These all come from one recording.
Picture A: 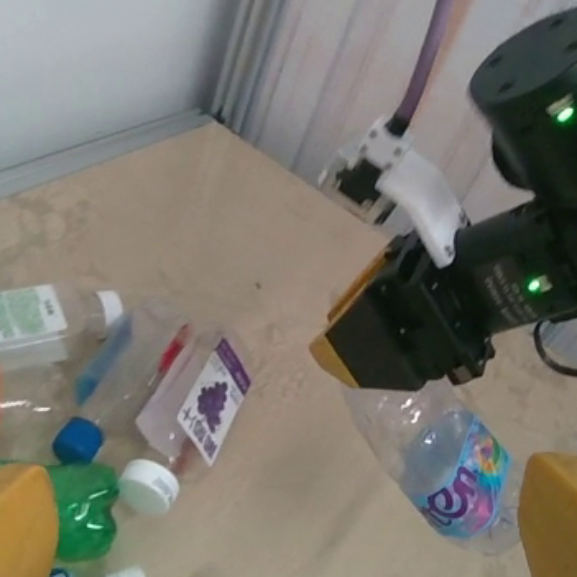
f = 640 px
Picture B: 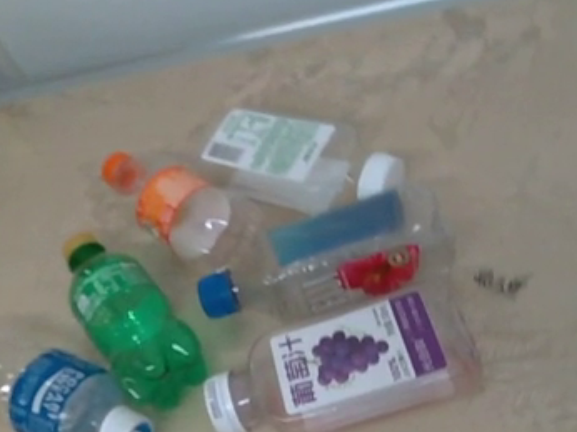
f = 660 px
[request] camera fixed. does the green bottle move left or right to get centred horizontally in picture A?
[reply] right
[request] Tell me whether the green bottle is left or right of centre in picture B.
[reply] left
